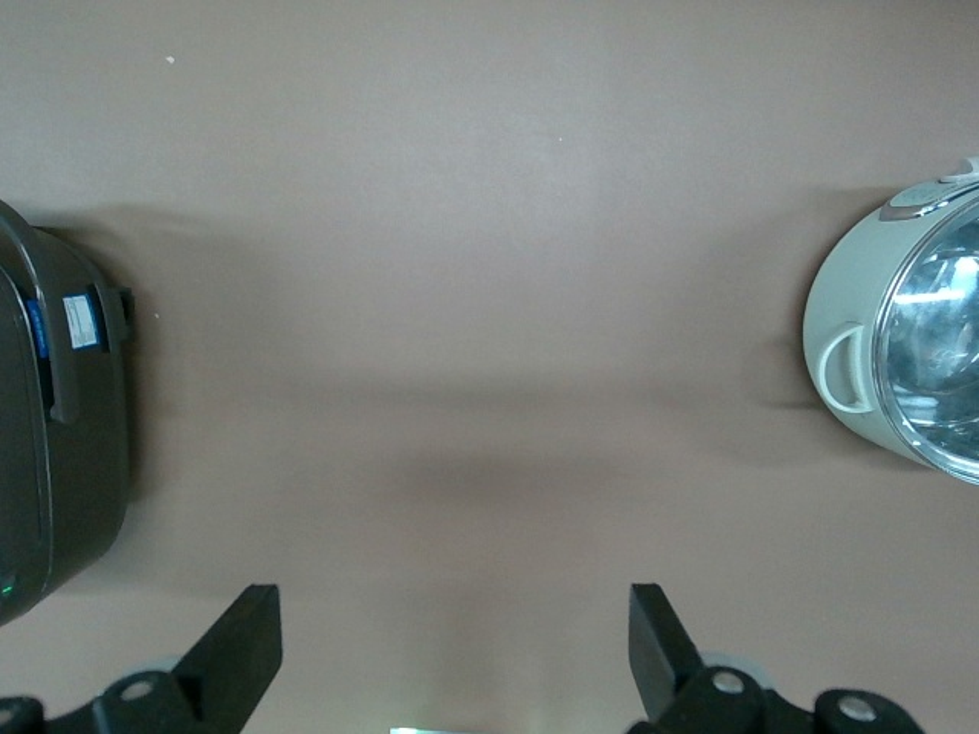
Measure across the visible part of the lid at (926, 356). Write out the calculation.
Physical size ≈ 17.4 cm
Edges: (926, 237), (926, 461)
Size in the image = 461 − 237 = 224 px
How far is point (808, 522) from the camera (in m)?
0.620
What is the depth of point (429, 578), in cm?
64.9
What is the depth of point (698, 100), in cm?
54.5
